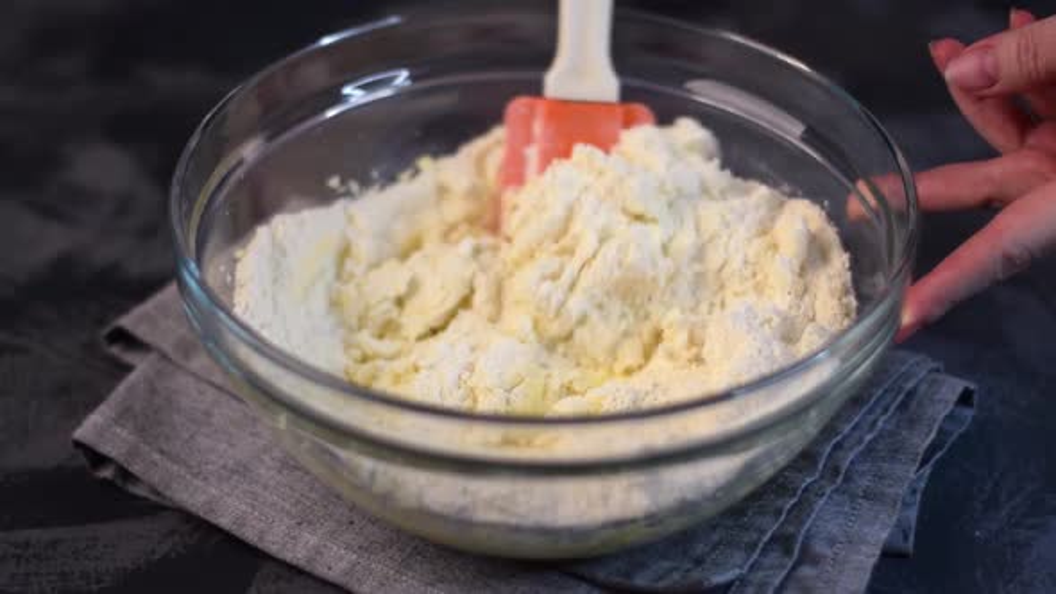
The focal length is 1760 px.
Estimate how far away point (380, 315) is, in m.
0.614
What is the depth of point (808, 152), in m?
0.656
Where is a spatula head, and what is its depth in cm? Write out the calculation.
Pixel: (561, 131)
Edges: (507, 147), (648, 108)
Size in the image = √((648 − 507)² + (147 − 108)²) = 146 px
Physical size ≈ 5.5 cm
Distance = focal length × physical size / size in the image = 1760 × 5.5 / 146 = 66.3 cm
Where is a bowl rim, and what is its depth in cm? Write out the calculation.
Pixel: (523, 421)
Edges: (179, 254), (915, 238)
Size in the image = √((915 − 179)² + (254 − 238)²) = 736 px
Physical size ≈ 21.9 cm
Distance = focal length × physical size / size in the image = 1760 × 21.9 / 736 = 52.4 cm
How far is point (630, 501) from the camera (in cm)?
52.3
